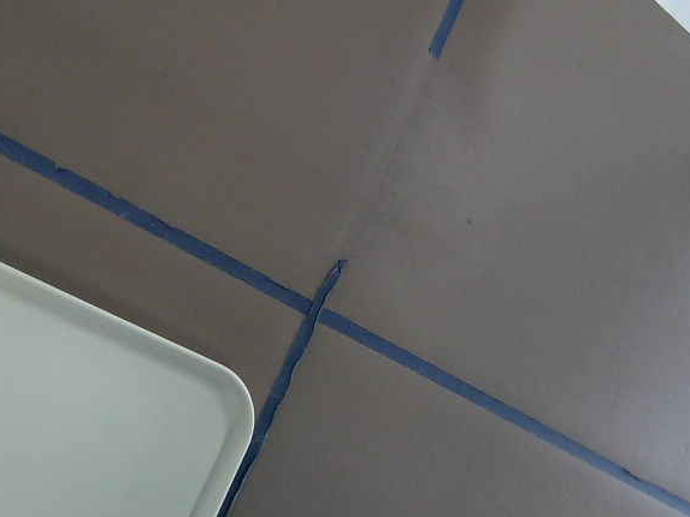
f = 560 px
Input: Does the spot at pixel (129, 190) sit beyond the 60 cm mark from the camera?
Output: no
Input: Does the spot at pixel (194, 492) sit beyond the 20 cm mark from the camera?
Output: yes
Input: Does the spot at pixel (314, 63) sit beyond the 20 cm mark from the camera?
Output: yes
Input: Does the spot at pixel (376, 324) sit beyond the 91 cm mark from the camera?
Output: no
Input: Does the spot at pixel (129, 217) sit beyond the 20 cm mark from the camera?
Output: yes
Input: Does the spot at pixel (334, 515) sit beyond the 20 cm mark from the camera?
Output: yes
